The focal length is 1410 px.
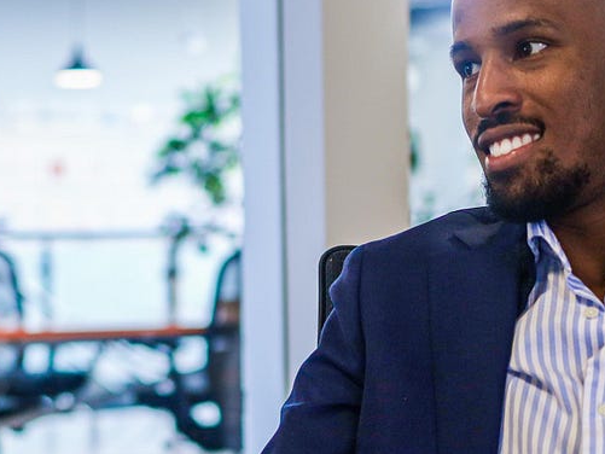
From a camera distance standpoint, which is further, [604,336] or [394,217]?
[394,217]

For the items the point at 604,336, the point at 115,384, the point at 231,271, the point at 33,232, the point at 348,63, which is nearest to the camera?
the point at 604,336

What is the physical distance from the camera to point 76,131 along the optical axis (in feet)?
37.4

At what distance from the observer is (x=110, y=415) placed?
338 inches

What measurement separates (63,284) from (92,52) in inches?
74.6

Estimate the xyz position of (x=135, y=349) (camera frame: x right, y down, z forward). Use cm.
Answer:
(-87, 64, 729)

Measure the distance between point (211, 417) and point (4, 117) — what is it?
203 inches

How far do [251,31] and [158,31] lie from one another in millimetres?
9321

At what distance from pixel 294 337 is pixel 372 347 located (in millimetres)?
950

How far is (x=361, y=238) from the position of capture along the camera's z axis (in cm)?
237

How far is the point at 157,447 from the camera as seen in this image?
7.25m

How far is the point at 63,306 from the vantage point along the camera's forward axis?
1106 centimetres

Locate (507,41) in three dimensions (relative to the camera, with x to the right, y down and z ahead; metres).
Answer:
(0.21, -0.19, 1.47)

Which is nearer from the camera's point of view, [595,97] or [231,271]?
[595,97]

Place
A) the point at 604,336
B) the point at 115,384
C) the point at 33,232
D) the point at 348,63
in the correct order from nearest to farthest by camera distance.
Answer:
the point at 604,336, the point at 348,63, the point at 115,384, the point at 33,232

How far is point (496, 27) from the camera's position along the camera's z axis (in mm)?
1472

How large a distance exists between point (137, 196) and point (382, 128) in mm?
9537

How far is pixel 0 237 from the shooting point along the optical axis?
415 inches

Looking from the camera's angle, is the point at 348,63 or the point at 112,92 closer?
the point at 348,63

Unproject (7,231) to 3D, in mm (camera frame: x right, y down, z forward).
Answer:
(-2304, 34, 10870)

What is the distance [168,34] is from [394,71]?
9.51 meters

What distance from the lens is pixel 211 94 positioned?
8.86m

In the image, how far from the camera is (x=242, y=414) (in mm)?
5775
